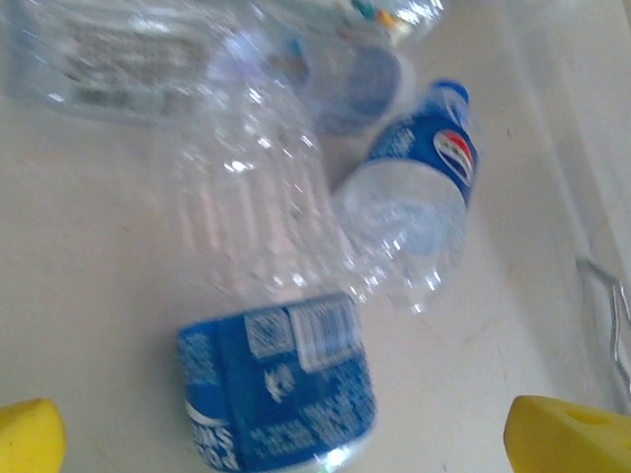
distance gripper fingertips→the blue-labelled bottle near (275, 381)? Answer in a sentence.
It's 3.3cm.
